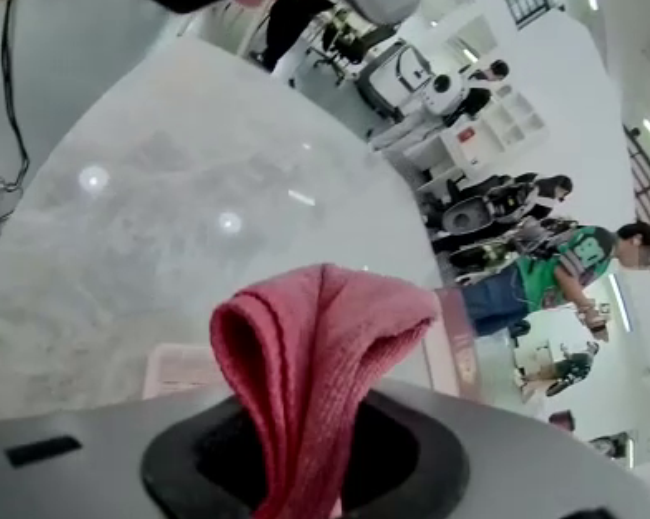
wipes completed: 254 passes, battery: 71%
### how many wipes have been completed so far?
254 passes

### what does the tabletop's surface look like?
it's pale and shiny with cloudy grey, marble-like patches.

### quick check: point [118, 309] or point [337, 93] closer to cam? Reply in plain English.
That's point [118, 309].

### Give me the depth of the point at [178, 370]. Reply in plain English.
The depth is 5.8 inches.

### Between the point at [178, 370] and point [118, 309], what's the distance? Reply in plain English.
Somewhere around 2.4 inches.

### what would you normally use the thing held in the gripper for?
it's normally used for wiping or drying surfaces.

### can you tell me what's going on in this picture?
a gripper is holding a folded pinkish-red cloth near a pale shiny table, with several people and office chairs in a bright white room behind it, seen sideways.

